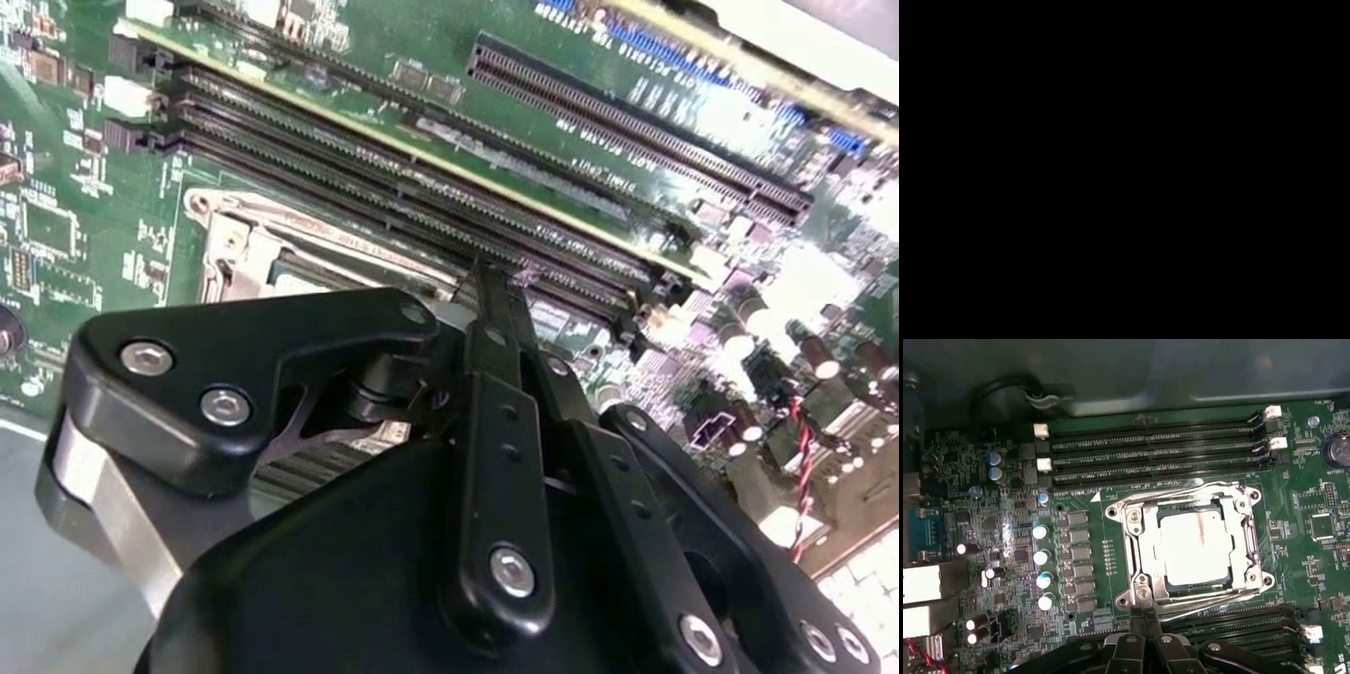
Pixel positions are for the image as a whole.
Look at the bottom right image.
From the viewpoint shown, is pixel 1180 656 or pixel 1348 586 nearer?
pixel 1180 656

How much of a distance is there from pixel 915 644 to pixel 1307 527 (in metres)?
0.243

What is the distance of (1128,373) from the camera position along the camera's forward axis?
0.145m

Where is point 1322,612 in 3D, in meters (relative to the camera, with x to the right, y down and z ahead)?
(0.128, 0.068, 0.179)

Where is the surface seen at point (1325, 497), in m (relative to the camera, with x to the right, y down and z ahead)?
(0.136, -0.009, 0.187)

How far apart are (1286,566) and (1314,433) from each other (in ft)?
0.312

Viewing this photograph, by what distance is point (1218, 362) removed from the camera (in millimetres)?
142

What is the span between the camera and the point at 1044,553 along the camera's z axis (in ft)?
0.528

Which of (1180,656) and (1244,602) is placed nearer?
(1180,656)

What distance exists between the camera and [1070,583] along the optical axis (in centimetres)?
16.7

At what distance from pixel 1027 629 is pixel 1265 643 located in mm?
146

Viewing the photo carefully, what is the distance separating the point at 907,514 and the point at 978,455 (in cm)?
5.1

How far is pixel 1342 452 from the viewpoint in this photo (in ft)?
0.605

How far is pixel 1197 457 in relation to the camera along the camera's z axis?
0.179 meters

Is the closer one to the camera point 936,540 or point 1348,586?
point 936,540

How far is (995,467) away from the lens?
163mm

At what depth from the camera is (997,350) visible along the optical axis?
11.6 centimetres

